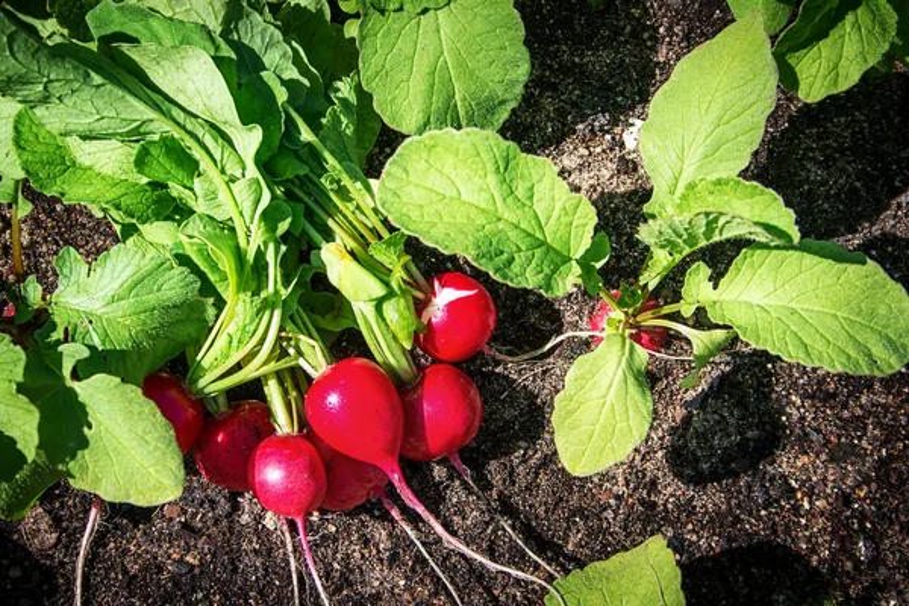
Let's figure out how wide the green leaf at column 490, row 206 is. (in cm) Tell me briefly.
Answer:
Best guess: 3 cm.
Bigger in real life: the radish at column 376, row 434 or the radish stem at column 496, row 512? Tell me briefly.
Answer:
Larger one: the radish.
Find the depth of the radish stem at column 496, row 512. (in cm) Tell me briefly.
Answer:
Depth: 42 cm.
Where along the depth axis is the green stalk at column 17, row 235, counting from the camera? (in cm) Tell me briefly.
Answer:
Close to 41 cm.
